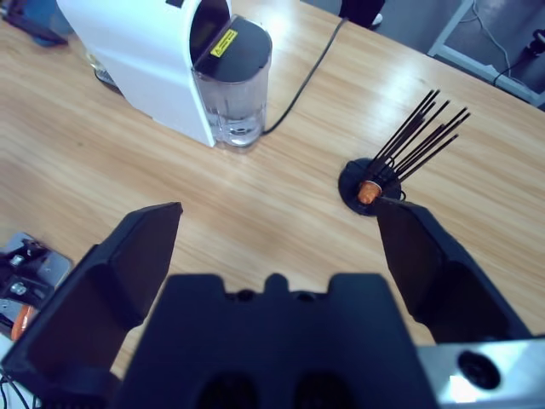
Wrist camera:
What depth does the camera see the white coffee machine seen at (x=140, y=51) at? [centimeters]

30.4cm.

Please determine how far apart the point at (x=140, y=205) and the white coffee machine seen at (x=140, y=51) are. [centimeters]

22.2cm.

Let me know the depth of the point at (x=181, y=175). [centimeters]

43.6cm.

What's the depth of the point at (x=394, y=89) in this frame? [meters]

0.517m.

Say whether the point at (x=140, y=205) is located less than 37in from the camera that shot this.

Yes.

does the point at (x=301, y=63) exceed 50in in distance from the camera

No.

